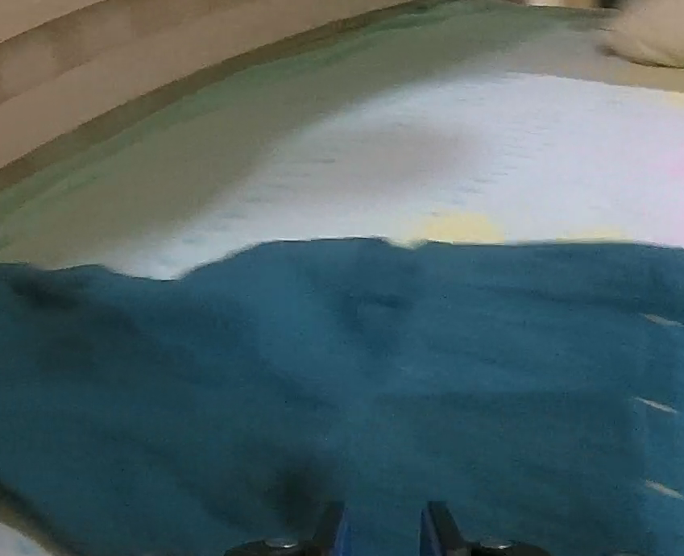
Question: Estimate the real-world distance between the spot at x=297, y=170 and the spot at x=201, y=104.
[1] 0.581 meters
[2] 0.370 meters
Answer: [2]

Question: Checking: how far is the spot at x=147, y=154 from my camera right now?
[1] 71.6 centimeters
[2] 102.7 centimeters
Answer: [1]

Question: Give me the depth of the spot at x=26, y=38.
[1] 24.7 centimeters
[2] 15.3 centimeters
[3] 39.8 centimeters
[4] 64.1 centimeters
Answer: [4]

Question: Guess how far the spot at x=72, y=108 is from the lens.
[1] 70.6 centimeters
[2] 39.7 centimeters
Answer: [1]

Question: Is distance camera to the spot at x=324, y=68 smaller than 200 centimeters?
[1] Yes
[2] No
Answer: [1]

